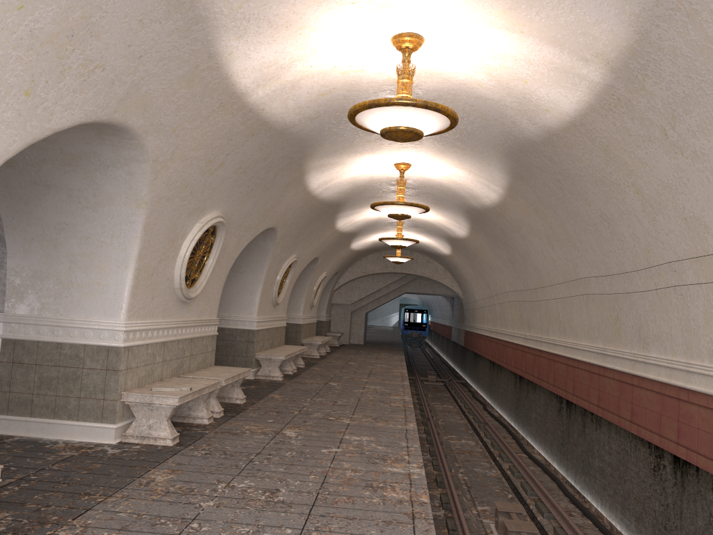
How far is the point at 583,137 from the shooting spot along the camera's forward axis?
246 inches

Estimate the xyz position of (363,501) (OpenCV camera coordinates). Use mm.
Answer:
(58, 1856, 4906)

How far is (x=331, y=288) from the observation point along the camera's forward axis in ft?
78.9

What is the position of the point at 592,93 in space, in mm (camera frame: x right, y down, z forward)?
(2061, -1519, 5401)

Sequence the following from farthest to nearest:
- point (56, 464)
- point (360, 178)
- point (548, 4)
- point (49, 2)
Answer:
point (360, 178)
point (56, 464)
point (548, 4)
point (49, 2)

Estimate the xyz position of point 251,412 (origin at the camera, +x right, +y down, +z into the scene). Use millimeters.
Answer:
(-1451, 2000, 8548)

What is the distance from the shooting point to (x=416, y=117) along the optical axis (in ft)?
17.4

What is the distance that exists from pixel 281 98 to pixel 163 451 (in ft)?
12.3

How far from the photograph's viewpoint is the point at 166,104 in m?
5.16

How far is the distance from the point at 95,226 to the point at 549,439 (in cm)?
873

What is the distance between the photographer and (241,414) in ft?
27.4

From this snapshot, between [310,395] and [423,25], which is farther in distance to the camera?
[310,395]

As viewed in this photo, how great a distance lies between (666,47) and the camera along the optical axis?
13.8 ft

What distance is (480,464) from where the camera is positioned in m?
11.2

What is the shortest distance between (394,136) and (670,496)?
182 inches

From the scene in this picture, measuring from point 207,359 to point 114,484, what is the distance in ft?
14.2

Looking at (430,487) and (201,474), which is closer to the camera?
(201,474)

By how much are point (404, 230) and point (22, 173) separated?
1374 cm

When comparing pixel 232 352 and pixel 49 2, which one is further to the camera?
pixel 232 352

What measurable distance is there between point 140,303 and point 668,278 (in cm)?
547

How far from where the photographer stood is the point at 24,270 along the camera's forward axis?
6407 millimetres

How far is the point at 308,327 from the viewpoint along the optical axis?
64.8 feet

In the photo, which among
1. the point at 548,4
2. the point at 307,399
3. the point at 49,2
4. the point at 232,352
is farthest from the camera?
the point at 232,352
